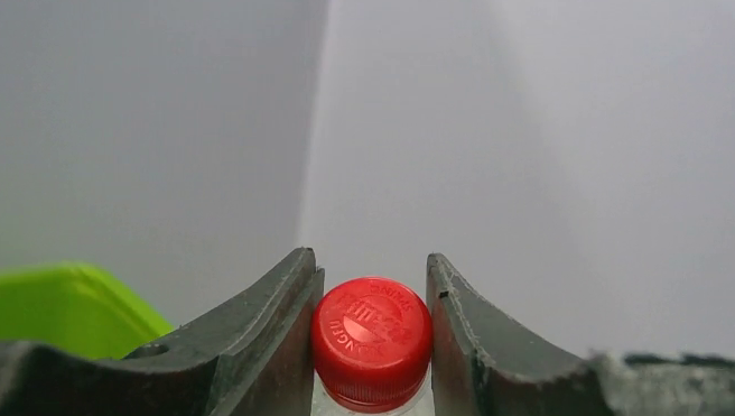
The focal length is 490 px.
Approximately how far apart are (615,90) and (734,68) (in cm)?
14.2

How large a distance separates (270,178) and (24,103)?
1.295 ft

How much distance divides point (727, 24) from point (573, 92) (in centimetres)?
20.4

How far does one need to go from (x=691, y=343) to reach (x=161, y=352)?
0.764 meters

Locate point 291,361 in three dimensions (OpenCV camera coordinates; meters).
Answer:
(-0.015, 0.031, 0.100)

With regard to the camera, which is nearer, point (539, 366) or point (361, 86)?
point (539, 366)

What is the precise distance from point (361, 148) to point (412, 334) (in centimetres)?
77.9

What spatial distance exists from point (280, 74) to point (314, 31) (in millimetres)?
111

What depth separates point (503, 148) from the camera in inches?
29.58

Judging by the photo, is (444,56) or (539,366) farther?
(444,56)

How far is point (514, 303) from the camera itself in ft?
2.494

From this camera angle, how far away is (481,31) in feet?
2.485

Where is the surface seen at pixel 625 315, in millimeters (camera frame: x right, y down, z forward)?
(373, 155, 680)

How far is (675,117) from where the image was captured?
637 mm

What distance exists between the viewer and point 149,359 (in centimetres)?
7.2

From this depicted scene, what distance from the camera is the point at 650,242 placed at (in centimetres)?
66.2

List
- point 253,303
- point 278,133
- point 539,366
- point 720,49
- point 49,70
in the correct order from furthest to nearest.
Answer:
point 278,133 > point 720,49 > point 49,70 > point 253,303 > point 539,366

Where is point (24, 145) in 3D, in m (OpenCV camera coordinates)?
(-0.386, -0.071, 0.557)

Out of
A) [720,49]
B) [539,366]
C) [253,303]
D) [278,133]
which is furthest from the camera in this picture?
[278,133]

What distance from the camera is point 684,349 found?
650mm

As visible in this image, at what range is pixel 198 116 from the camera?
2.383 feet

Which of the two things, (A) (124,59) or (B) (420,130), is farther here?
(B) (420,130)

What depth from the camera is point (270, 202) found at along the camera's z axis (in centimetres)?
89.1
